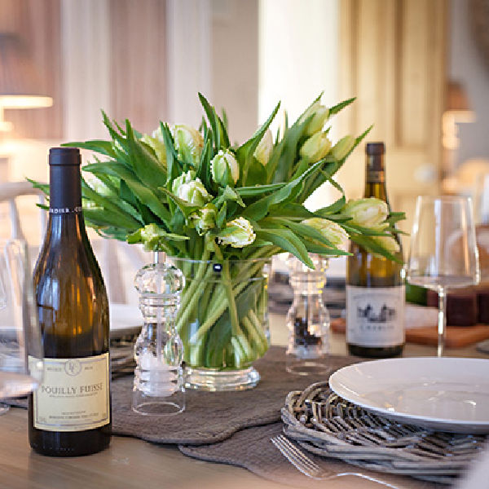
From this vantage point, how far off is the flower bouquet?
Approximately 1.35m.
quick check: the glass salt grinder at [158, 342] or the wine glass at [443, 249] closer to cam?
The nearer one is the glass salt grinder.
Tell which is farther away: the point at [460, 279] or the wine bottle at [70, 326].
It's the point at [460, 279].
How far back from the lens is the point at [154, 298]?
Somewhere near 1.31m.
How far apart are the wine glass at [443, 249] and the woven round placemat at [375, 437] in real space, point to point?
Approximately 0.49m.
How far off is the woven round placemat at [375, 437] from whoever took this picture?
Estimated at 1.17m.
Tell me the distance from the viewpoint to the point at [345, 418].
Approximately 1.23m.
